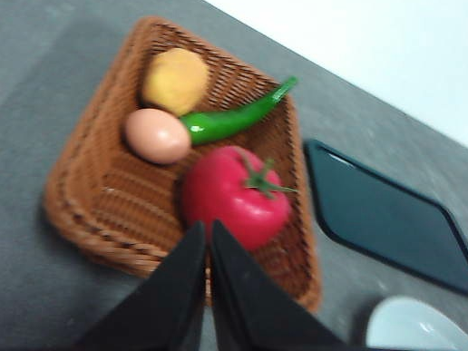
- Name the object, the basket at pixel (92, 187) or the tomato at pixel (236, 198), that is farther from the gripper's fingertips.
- the basket
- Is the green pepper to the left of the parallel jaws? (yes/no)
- no
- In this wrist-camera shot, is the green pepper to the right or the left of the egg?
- right
